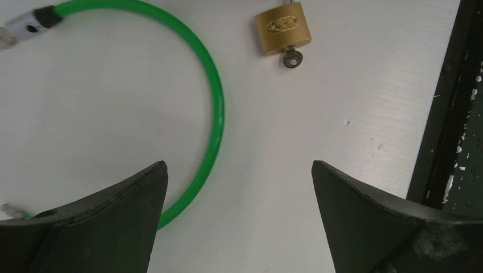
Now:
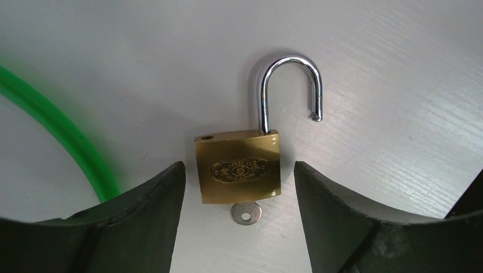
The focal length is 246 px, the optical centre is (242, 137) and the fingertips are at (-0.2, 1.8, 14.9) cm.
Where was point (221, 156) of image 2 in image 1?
[270, 19]
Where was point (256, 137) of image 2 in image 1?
[287, 4]
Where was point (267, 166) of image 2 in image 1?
[298, 20]
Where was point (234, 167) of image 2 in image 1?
[278, 23]
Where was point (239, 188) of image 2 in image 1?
[284, 34]
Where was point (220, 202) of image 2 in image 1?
[275, 50]
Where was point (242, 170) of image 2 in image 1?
[284, 24]
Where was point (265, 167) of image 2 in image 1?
[296, 21]
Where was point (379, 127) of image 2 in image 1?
out of view
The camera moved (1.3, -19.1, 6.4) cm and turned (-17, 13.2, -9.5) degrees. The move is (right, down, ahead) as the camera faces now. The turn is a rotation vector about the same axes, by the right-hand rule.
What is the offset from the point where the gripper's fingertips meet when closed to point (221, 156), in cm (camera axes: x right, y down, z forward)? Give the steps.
In image 1: (270, 19)
Lens distortion: small
With the camera's turn undone = (270, 19) rotated by (17, -13.2, 9.5) degrees = (243, -84)
Disparity in y = -84 - 156 = -240 px
Pixels from centre = -84 - 137 = -221 px
Depth = (focal length × move down - pixels from centre × move ahead) / disparity = (246 × (-19.1) - (-221) × 6.4) / (-240) = (-4698.6 - (-1414.4)) / (-240) = -3284.2 / (-240) = 13.7 cm
Right of the camera = (x - centre x) × depth / focal length = (221 - 242) × 13.7 / 246 = -1.2 cm
Down from the camera = (y - centre y) × depth / focal length = (156 - 137) × 13.7 / 246 = 1.1 cm
From the fingertips = (right, down, depth) - fingertips = (-1.2, 1.1, 13.7) - (-0.2, 1.8, 14.9) = (-1.0, -0.7, -1.2) cm
Between the fingers? maybe
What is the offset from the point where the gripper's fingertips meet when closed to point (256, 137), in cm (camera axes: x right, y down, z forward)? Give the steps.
In image 1: (287, 4)
Lens distortion: small
With the camera's turn undone = (287, 4) rotated by (17, -13.2, 9.5) degrees = (266, -98)
Disparity in y = -98 - 137 = -235 px
Pixels from centre = -98 - 137 = -235 px
Depth = (focal length × move down - pixels from centre × move ahead) / disparity = (246 × (-19.1) - (-235) × 6.4) / (-235) = (-4698.6 - (-1504)) / (-235) = -3194.6 / (-235) = 13.6 cm
Right of the camera = (x - centre x) × depth / focal length = (256 - 242) × 13.6 / 246 = 0.8 cm
Down from the camera = (y - centre y) × depth / focal length = (137 - 137) × 13.6 / 246 = 0.0 cm
From the fingertips = (right, down, depth) - fingertips = (0.8, 0.0, 13.6) - (-0.2, 1.8, 14.9) = (1.0, -1.8, -1.3) cm
Between the fingers? no
